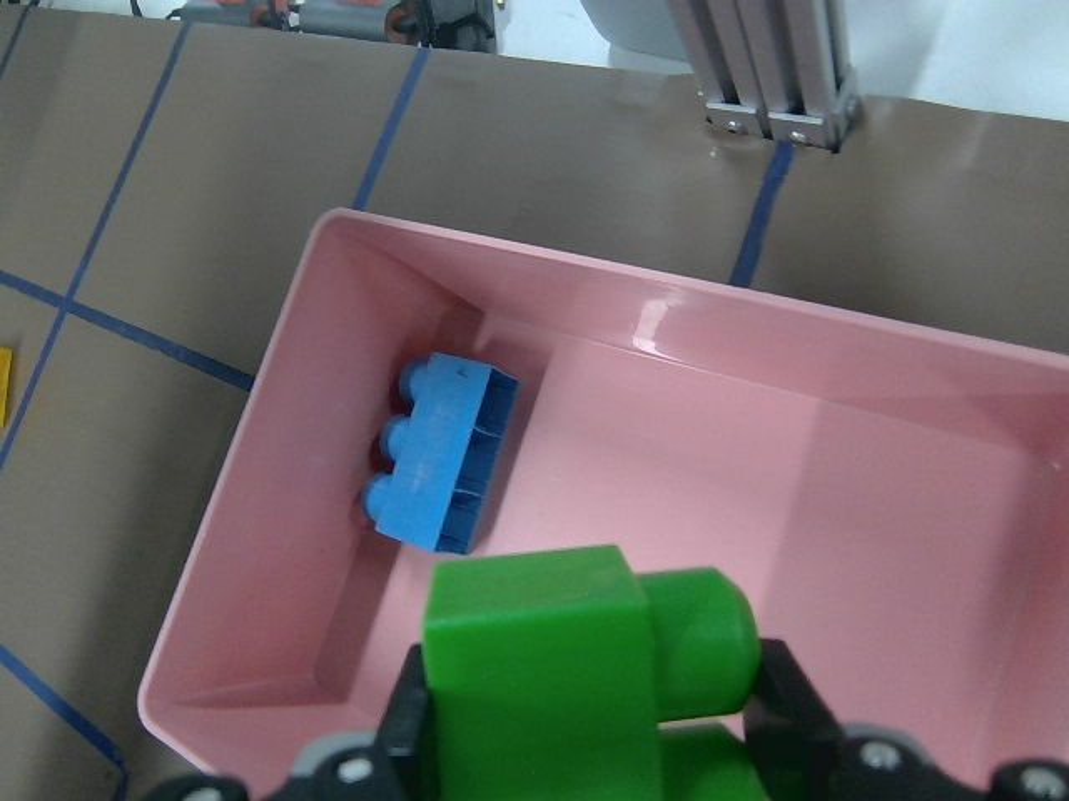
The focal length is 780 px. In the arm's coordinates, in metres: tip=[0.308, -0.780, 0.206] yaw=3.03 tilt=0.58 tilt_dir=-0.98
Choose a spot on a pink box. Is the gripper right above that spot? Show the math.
Pink box: at (862, 466)
Where the gripper would land: (594, 679)
Error right in the picture ≈ 0.055 m
Error up in the picture ≈ 0.081 m
Picture right, in the arm's axes = (cos(yaw), sin(yaw)) = (cos(3.03), sin(3.03)) = (-0.994, 0.111)
Picture up, in the arm's axes = (-sin(yaw), cos(yaw)) = (-0.111, -0.994)
Move = error right × picture right + error up × picture up = 0.055 × (-0.994, 0.111) + 0.081 × (-0.111, -0.994) = (-0.064, -0.074) m
Target = tip + move = (0.308, -0.780) + (-0.064, -0.074) = (0.244, -0.854) m
Length of the move = √((-0.064)² + (-0.074)²) = 0.098 m
Lined up (within 0.02 m)? 0.098 ≥ 0.02, so no
